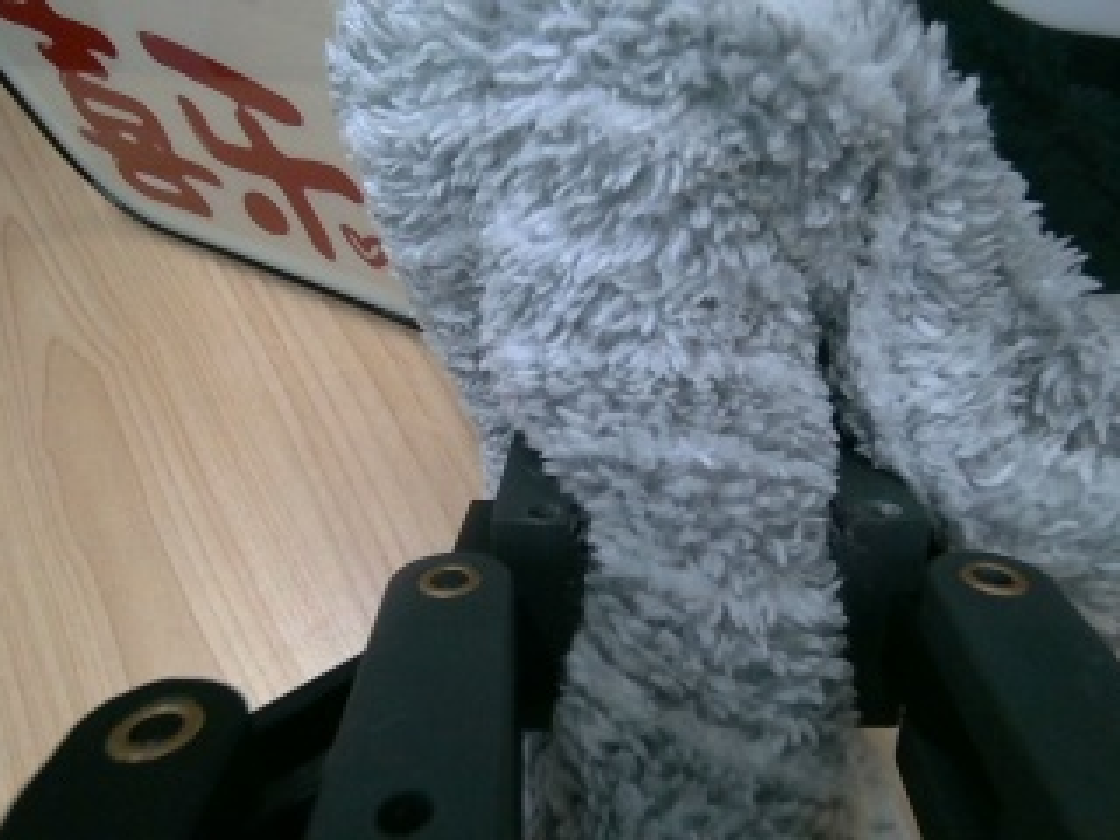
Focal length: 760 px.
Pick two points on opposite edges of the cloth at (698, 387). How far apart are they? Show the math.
True span ≈ 6.9 cm
Opposite edges: (485, 449), (1083, 277)
Apparent span = √((1083 - 485)² + (449 - 277)²) = 622 px
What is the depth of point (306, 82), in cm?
12.8
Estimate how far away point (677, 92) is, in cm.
7.2
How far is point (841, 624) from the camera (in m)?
0.076
